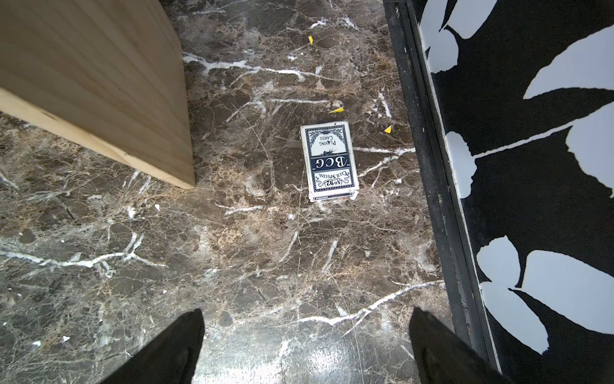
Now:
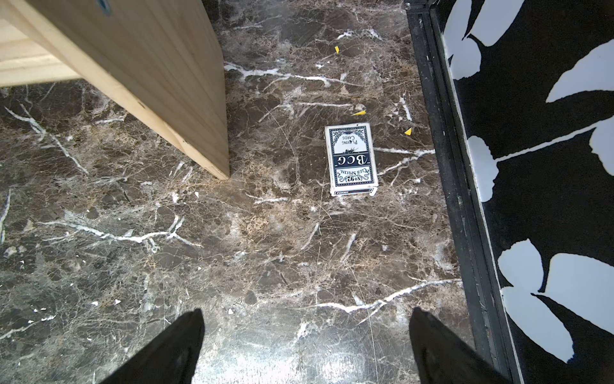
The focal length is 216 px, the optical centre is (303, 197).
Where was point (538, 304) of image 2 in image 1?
[515, 298]
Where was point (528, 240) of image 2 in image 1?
[505, 237]
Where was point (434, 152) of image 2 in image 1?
[414, 150]
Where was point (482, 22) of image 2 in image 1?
[458, 13]
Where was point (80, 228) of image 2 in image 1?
[12, 255]
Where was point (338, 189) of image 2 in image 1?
[317, 195]
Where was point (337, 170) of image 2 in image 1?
[315, 174]
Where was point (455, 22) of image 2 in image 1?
[431, 12]
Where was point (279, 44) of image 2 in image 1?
[246, 33]
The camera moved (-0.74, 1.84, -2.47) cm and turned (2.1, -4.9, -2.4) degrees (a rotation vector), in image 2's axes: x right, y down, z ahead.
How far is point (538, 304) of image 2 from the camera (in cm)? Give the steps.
Same point in image 1: (515, 298)
Lens distortion: small, but non-square pixels can throw off triangulation
Depth by eye: about 29.3 cm
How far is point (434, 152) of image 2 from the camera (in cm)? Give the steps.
Same point in image 1: (414, 150)
Lens distortion: small
Corrected for the turn = (414, 150) rotated by (-2.1, 4.9, 2.4) degrees = (439, 161)
Shift in y = 161 - 152 = 9 px, too small to triangulate
Depth by eye: about 32.9 cm
